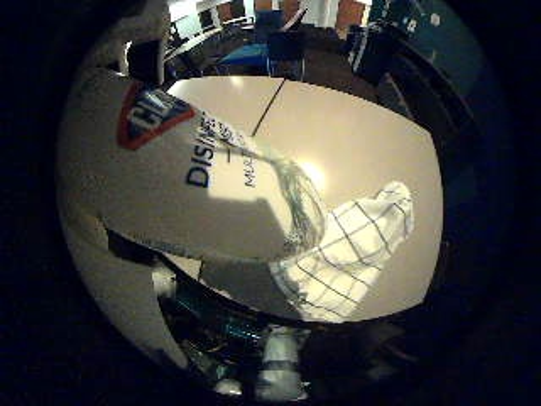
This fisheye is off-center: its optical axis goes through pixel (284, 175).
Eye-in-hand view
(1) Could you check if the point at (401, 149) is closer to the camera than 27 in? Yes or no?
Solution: yes
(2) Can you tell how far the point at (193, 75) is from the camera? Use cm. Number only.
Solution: 133.8
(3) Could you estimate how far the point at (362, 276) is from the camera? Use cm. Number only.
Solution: 23.0
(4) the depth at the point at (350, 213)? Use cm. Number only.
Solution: 24.1
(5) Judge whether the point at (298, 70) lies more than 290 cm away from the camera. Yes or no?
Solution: no
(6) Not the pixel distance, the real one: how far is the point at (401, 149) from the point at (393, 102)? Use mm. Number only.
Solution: 1551
